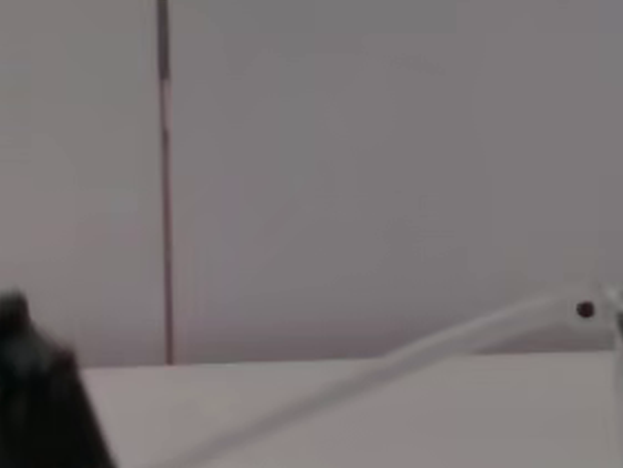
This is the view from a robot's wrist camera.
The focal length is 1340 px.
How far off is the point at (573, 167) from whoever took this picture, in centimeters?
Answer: Around 76.4cm.
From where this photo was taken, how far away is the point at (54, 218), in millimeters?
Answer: It's roughly 747mm from the lens.
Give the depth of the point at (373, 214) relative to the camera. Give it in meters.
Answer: It's roughly 0.763m from the lens.
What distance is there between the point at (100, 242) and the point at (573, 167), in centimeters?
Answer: 27.1cm or so.
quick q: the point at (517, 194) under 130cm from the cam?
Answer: Yes.
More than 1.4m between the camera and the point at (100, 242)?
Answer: No.
